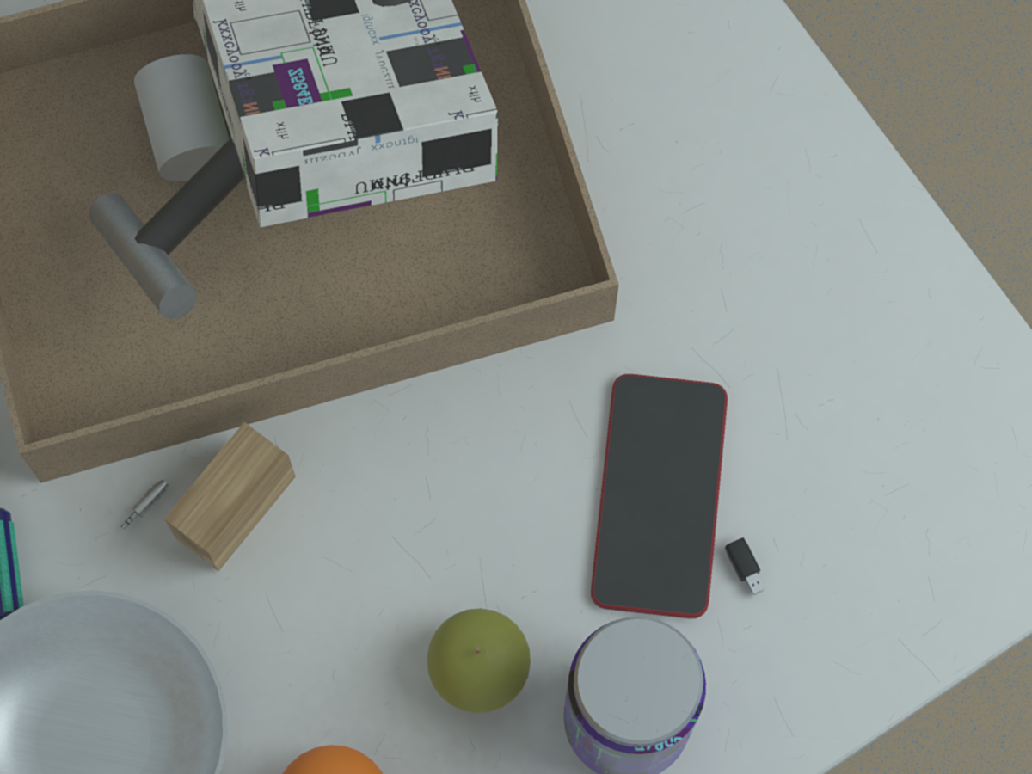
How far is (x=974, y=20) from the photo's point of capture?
2.616 metres

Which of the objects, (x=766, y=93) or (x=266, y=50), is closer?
(x=266, y=50)

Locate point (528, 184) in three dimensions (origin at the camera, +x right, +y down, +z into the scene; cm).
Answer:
(0.9, -14.0, 168.9)

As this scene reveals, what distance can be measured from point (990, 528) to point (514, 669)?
0.336 meters

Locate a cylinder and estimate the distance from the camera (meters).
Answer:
[181,114], 1.647 meters

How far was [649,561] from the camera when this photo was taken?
160.7 centimetres

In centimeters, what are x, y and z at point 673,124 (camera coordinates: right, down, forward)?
(11.0, -18.3, 170.6)

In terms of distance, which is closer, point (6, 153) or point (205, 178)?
point (205, 178)

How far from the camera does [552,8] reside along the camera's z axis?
1731mm

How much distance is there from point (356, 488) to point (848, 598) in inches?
13.12

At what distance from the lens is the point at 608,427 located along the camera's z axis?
1.635 meters

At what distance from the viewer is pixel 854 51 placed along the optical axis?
260.5cm

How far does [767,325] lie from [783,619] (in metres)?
0.203

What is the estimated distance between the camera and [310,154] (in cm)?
149.8

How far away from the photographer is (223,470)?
5.170ft

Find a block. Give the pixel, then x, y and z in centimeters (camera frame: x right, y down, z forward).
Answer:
[230,496], at (-18.3, 7.0, 157.1)

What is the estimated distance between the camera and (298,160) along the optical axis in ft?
4.917

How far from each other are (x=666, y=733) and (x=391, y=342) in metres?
0.320
